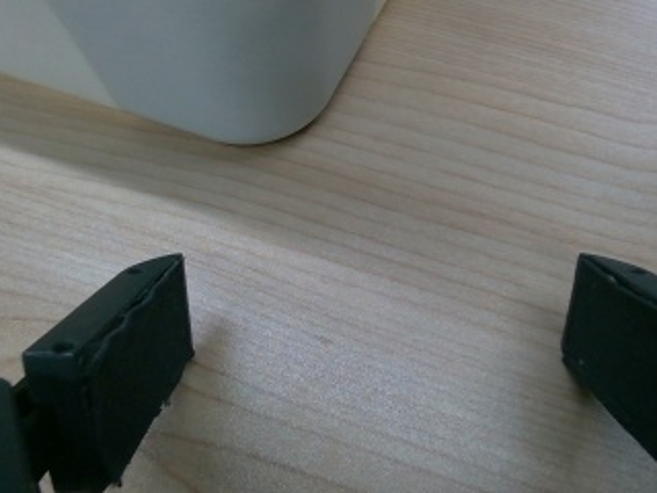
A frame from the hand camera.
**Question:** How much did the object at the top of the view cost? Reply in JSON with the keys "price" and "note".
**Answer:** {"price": null, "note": "The price can't be told from the photo."}

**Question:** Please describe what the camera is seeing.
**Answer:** The camera looks down at a light surface with a wood grain pattern. Two dark gripper jaws show at the lower left and right, and part of a pale object with a rounded corner is at the upper left. There is nothing between the jaws but the bare surface.

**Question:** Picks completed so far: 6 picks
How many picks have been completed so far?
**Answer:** 6 picks

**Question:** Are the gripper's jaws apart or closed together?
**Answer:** The jaws are apart, with a wide gap between them.

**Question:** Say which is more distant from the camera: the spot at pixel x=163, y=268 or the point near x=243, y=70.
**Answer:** the point near x=243, y=70

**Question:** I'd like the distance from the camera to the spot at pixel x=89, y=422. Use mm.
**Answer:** around 59 millimeters

